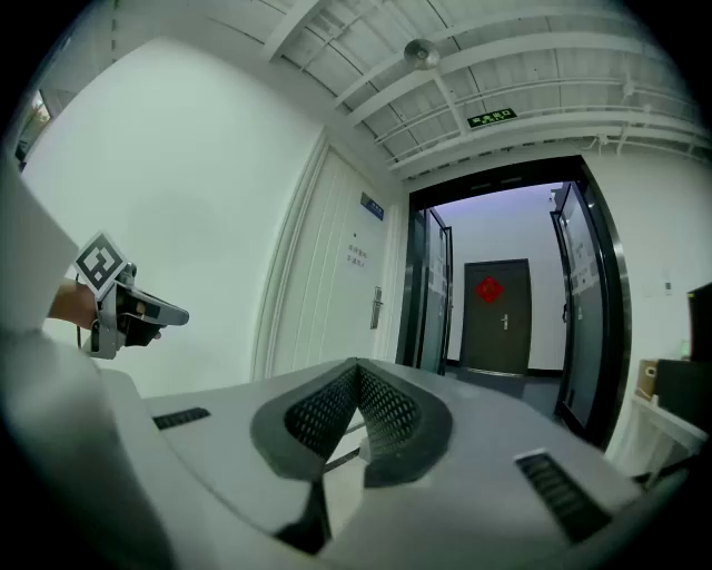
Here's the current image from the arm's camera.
What's the z-distance of pixel [471, 212] from the camera? Give it in meters. 3.61
Calculate the distance from the point at [378, 307] to the dark door at [496, 316]. Give it in meters. 3.00
Let me know the depth of the dark door at [496, 316]. Give it in meters. 2.76
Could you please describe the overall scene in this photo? This wide-angle view shows an indoor space with white walls, a closed white door, and an open dark-framed doorway leading to another area with a dark door. A gripper with dark textured fingertips fills the foreground, and another device with a black-and-white square marker is visible on the left. Exposed white beams and pipes run across the ceiling, with a green-lit sign hanging below them.
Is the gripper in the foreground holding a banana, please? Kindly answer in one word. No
